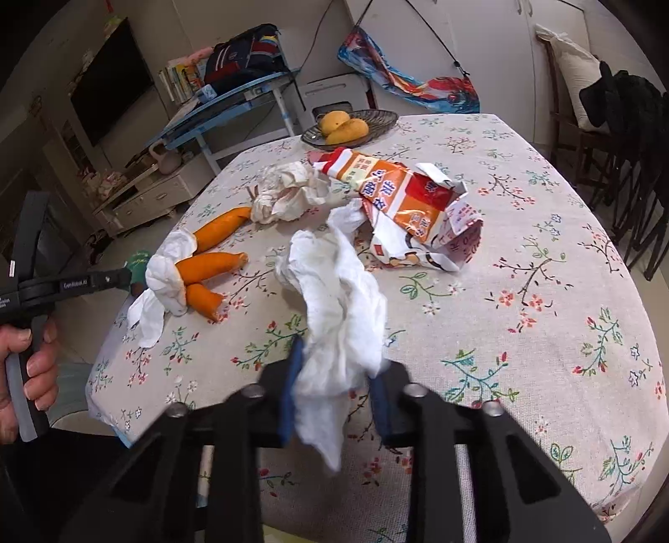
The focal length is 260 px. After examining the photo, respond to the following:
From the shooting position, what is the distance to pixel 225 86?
2.515 ft

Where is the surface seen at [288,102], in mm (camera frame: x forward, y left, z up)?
(1045, 229, 890)

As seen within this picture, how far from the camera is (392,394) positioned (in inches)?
3.01

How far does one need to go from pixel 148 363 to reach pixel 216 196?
256 millimetres

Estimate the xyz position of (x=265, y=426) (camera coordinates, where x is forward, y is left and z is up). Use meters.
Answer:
(0.064, 0.020, -0.042)

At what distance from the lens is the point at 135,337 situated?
0.619 feet

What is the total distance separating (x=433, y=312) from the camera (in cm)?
13.3

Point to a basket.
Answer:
[383, 119]

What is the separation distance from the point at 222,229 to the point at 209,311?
0.10 metres

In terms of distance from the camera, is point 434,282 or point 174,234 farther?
point 174,234

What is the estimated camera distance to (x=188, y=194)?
4.439ft

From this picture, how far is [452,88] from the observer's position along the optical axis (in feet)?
2.49

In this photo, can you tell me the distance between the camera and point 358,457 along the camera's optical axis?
93 mm

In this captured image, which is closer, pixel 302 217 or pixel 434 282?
pixel 434 282

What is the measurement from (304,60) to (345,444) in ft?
4.97

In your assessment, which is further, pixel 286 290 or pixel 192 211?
pixel 192 211

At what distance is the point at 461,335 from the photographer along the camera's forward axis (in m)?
0.12

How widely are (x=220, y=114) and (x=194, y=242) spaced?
3.314 ft
